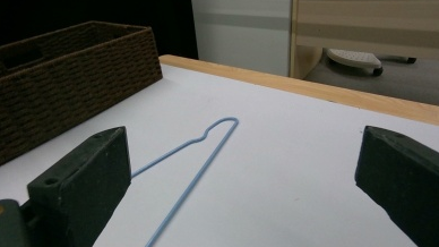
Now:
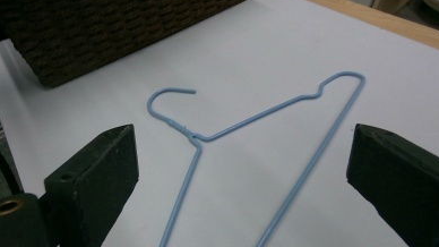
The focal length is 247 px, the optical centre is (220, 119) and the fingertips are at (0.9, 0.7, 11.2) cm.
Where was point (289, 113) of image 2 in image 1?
[180, 155]
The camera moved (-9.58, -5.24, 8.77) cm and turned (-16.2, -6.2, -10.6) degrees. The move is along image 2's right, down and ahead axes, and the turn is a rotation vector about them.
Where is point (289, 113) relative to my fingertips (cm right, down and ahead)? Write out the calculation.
In image 1: (180, 155)
Lens distortion: small
With the camera's turn undone = (180, 155) rotated by (16.2, 6.2, 10.6) degrees = (208, 80)
Parallax in x = 208 - 289 = -81 px
Pixels from centre = 208 - 220 = -12 px
Depth = (focal length * move right - pixels from centre * move ahead) / parallax = (247 * (-9.58) - (-12) * 8.77) / (-81) = (-2366.26 - (-105.24)) / (-81) = -2261.02 / (-81) = 27.9 cm
Right of the camera = (x - centre x) * depth / focal length = (289 - 220) * 27.9 / 247 = 7.8 cm
Down from the camera = (y - centre y) * depth / focal length = (113 - 119) * 27.9 / 247 = -0.7 cm
From the fingertips = (right, down, depth) - fingertips = (7.8, -0.7, 27.9) - (0.9, 0.7, 11.2) = (6.9, -1.4, 16.7) cm
Would closing now pinch that exact spot? no
